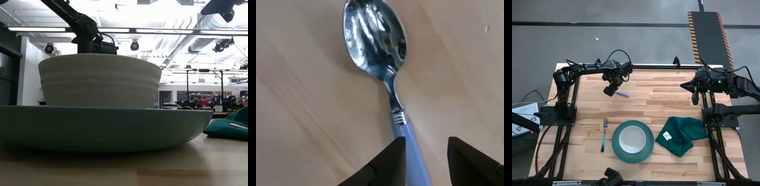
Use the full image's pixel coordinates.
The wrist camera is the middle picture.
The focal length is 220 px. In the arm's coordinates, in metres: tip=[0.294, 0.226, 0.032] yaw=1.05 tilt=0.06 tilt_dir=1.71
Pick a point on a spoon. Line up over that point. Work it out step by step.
Spoon: pixel (389, 88)
Where the gripper would land: (422, 114)
Offset right in the image ~ -0.023 m
Offset up in the image ~ 0.022 m
Image right, in the arm's axes = (cos(yaw), sin(yaw)) = (cos(1.05), sin(1.05)) = (0.498, 0.867)
Image up, in the arm's axes = (-sin(yaw), cos(yaw)) = (-0.867, 0.498)
Move = offset right * image right + offset up * image up = -0.023 * (0.498, 0.867) + 0.022 * (-0.867, 0.498) = (-0.031, -0.009) m
Goal = tip + move = (0.294, 0.226) + (-0.031, -0.009) = (0.263, 0.217) m
Distance to move = sqrt((-0.031)**2 + (-0.009)**2) = 0.032 m
Lined up before moving (within 0.02 m)? 0.032 >= 0.02, so no
